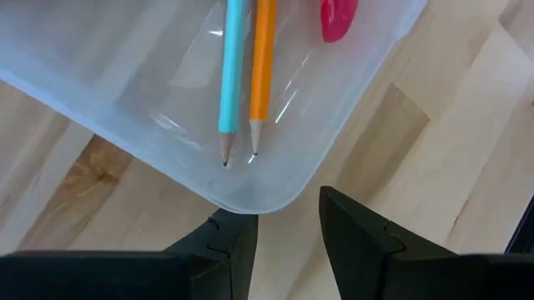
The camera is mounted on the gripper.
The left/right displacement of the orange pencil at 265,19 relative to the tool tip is eleven millimetres to the left.
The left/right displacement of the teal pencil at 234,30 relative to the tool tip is twenty-three millimetres to the left.
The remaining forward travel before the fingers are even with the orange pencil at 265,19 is twenty millimetres.
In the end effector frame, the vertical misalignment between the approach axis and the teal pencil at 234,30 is sixty-four millimetres up.
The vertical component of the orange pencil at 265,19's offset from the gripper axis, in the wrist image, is sixty-eight millimetres up.
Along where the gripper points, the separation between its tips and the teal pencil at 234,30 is sixteen millimetres.
